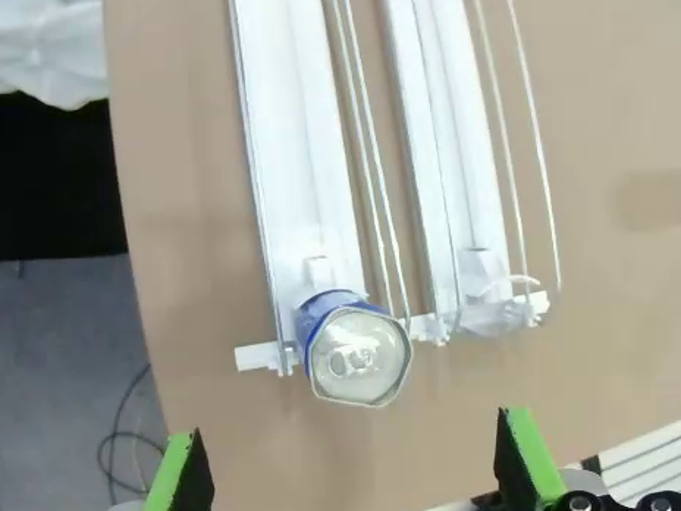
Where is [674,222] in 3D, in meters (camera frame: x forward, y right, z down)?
(0.434, 0.315, -0.033)

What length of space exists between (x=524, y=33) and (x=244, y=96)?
24.0cm

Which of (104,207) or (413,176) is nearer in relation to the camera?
(413,176)

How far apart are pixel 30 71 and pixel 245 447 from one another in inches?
28.65

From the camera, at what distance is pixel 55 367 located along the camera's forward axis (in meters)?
1.20

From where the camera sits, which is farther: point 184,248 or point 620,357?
point 620,357

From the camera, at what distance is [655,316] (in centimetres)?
43.3

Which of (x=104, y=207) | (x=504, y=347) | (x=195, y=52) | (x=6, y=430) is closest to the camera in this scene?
(x=195, y=52)

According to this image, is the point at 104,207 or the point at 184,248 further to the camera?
the point at 104,207

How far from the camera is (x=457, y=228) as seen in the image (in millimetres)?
395

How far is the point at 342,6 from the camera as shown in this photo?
1.261 feet

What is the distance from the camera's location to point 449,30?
15.50 inches

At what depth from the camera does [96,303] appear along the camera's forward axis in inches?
47.79

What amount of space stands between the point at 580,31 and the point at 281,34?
0.870ft

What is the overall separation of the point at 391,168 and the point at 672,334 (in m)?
0.32

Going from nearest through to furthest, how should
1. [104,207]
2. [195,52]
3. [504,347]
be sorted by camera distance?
[195,52] → [504,347] → [104,207]

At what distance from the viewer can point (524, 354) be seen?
41.3 cm

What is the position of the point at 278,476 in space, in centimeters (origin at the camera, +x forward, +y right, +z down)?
(38.6, -4.8, 17.0)

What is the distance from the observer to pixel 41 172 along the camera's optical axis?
0.81 m

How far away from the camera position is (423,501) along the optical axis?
0.41 meters

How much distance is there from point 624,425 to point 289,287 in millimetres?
334

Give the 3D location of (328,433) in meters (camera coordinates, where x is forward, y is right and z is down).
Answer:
(0.391, -0.009, 0.136)

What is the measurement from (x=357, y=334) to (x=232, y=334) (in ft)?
0.51
